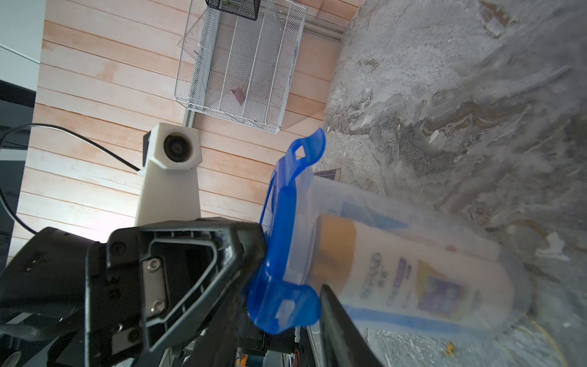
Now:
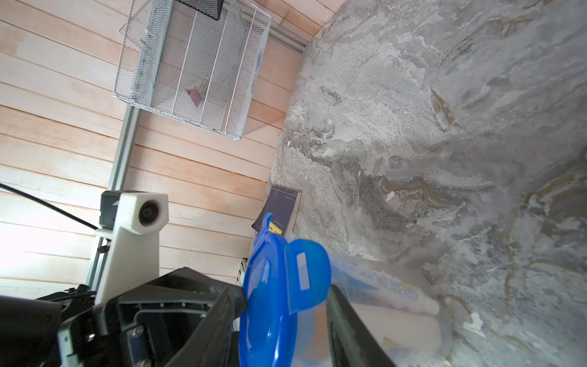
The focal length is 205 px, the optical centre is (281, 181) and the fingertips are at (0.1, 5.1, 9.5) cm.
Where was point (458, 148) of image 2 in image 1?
[517, 48]
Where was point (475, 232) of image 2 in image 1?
[547, 135]
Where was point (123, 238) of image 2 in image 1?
[152, 172]
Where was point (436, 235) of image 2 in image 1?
[493, 157]
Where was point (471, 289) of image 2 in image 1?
[545, 205]
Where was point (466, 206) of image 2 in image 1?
[532, 109]
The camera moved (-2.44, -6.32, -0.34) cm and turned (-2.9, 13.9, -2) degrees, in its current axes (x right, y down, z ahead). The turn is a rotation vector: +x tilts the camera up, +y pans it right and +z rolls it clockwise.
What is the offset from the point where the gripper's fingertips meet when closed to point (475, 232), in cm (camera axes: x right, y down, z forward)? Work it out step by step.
In image 1: (547, 135)
Lens distortion: small
Corrected for the turn = (547, 135) rotated by (2.9, -13.9, 2) degrees = (447, 142)
Parallax in y = 142 - 232 = -90 px
Pixels from centre = 142 - 181 = -39 px
Depth = (focal length · move down - pixels from centre · move ahead) / parallax = (205 · (-6.32) - (-39) · (-0.34)) / (-90) = (-1295.6 - 13.26) / (-90) = -1308.86 / (-90) = 14.5 cm
Right of the camera ≈ 13.7 cm
Down from the camera ≈ 3.4 cm
From the fingertips = (right, down, depth) - fingertips = (13.7, 3.4, 14.5) - (0.1, 5.1, 9.5) = (13.6, -1.7, 5.0) cm
If I closed now, would that point be between the fingertips? no
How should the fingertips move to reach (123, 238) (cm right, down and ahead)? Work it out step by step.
In image 1: (152, 172)
Lens distortion: small
Corrected for the turn = (152, 172) rotated by (2.9, -13.9, 2) degrees = (68, 152)
Parallax in y = 152 - 238 = -86 px
Pixels from centre = 152 - 181 = -29 px
Depth = (focal length · move down - pixels from centre · move ahead) / parallax = (205 · (-6.32) - (-29) · (-0.34)) / (-86) = (-1295.6 - 9.86) / (-86) = -1305.46 / (-86) = 15.2 cm
Right of the camera ≈ -11.7 cm
Down from the camera ≈ 4.0 cm
From the fingertips = (right, down, depth) - fingertips = (-11.7, 4.0, 15.2) - (0.1, 5.1, 9.5) = (-11.8, -1.1, 5.7) cm
If I closed now, would that point be between the fingertips? no
